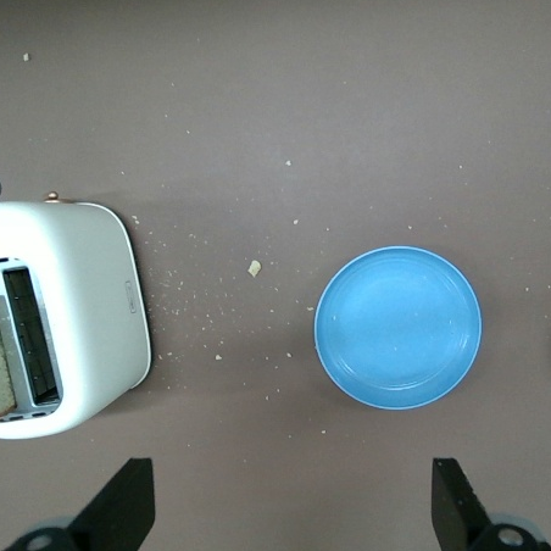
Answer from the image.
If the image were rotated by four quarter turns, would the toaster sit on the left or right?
left
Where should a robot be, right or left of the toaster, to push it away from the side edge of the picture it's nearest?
left
